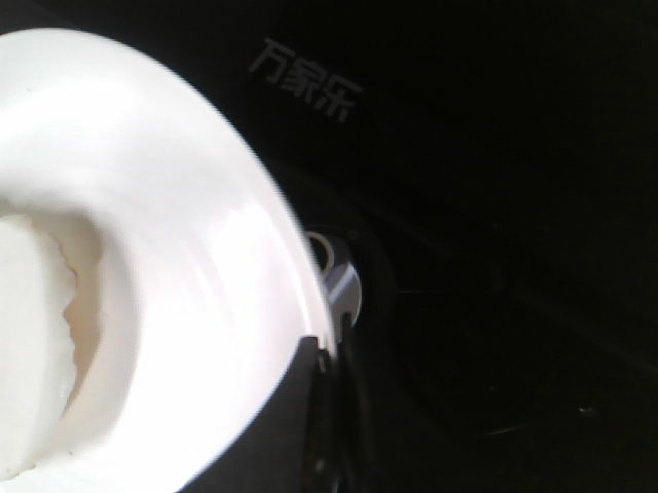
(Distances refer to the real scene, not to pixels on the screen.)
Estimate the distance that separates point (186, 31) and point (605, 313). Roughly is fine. The direct distance between point (186, 31) and point (605, 313) works out to 0.19 m.
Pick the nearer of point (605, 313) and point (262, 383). Weighing point (605, 313) against point (262, 383) for camera distance, the nearer is point (262, 383).
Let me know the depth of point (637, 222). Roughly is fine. From where the picture was taken, point (637, 222) is about 0.16 m away.
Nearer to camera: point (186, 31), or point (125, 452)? Between point (186, 31) and point (125, 452), the one that comes first in depth is point (125, 452).
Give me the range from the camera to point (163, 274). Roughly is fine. The image puts point (163, 274) at a depth of 0.16 m.
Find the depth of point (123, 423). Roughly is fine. Relative to the camera, point (123, 423) sits at a depth of 0.16 m.
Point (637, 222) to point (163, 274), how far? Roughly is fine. distance from point (637, 222) to point (163, 274) is roughly 0.15 m
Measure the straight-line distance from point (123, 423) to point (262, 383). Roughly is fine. The actual distance between point (123, 423) and point (262, 383) is close to 0.05 m.
